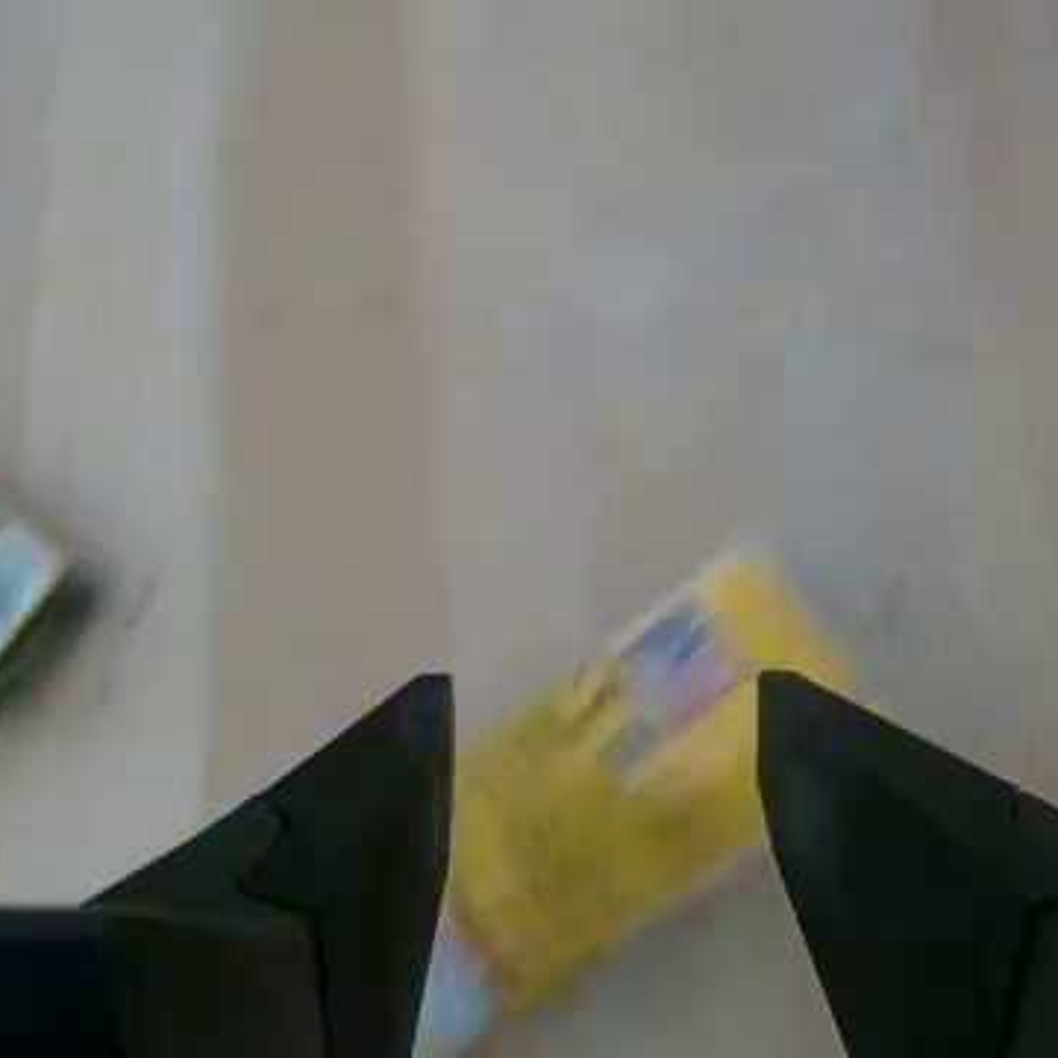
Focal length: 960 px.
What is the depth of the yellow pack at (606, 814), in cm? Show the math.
Real size ≈ 3.4 cm
Edge pixels: (526, 709), (674, 903)
Size in the image = √((674 − 526)² + (903 − 709)²) = 244 px
Depth = focal length × real size ÷ size in the image = 960 × 3.4 ÷ 244 = 13.4 cm
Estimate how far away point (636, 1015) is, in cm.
13.0
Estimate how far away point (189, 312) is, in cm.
19.3
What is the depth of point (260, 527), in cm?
17.3
